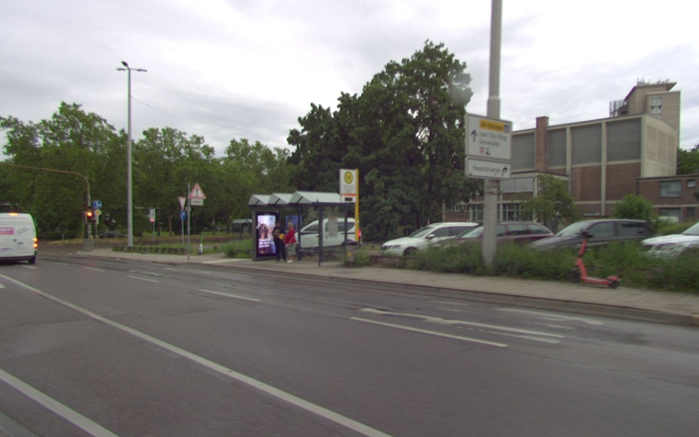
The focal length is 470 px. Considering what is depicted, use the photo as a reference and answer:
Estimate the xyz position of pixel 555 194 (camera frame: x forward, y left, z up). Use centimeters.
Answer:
(3852, -1698, 189)

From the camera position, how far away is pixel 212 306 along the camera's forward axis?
405 inches

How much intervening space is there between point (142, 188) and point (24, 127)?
13.7 meters

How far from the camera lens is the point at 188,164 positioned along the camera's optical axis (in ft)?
205

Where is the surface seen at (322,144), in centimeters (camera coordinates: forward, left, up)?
(4760, 264, 726)

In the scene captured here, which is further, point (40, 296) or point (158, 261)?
point (158, 261)

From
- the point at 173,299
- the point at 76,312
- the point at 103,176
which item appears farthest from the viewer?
the point at 103,176

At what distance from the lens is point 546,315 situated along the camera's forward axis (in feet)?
29.0

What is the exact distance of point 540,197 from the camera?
36.3 metres

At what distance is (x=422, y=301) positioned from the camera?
10.6m

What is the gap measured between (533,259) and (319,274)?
665cm

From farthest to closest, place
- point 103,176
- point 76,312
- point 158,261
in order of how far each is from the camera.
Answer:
point 103,176 > point 158,261 > point 76,312

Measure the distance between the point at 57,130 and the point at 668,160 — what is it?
274 feet

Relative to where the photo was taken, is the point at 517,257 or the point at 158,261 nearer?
the point at 517,257

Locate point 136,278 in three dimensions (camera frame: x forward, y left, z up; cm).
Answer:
(1728, 774, -214)

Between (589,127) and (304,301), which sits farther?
(589,127)

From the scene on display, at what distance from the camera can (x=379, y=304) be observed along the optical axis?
1008 centimetres

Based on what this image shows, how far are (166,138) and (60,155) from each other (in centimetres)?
1587

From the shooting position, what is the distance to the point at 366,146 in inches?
1998

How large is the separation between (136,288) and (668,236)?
14623 millimetres

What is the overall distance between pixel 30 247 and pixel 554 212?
34.2m

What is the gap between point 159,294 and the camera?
12598mm

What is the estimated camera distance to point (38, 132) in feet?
182
